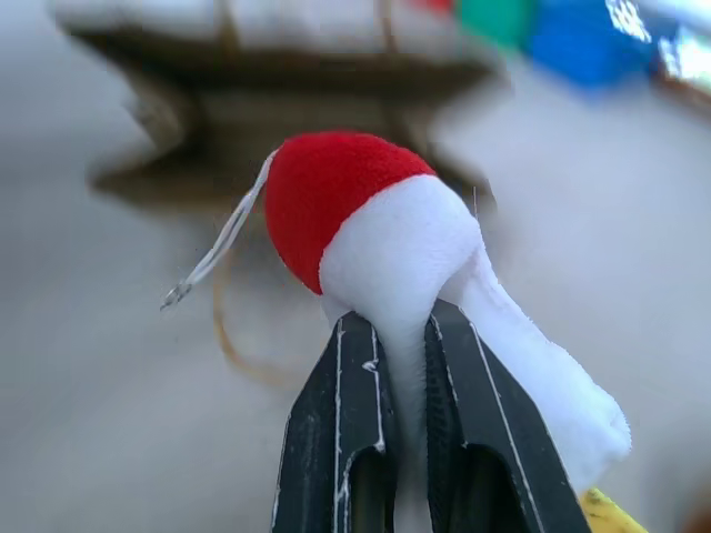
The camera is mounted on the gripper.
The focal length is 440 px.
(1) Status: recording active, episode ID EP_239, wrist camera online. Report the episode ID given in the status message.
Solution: EP_239
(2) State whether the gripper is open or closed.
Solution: Closed on an object
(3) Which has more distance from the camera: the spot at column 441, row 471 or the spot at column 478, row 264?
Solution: The spot at column 478, row 264
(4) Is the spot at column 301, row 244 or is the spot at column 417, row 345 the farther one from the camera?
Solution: The spot at column 301, row 244
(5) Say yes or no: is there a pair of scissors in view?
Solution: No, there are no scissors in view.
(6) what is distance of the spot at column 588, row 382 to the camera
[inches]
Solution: Around 3.7 in
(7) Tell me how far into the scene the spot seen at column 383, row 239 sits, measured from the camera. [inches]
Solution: Around 3.3 in
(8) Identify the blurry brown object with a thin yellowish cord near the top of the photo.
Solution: It looks like a brown paper bag with a cord handle.
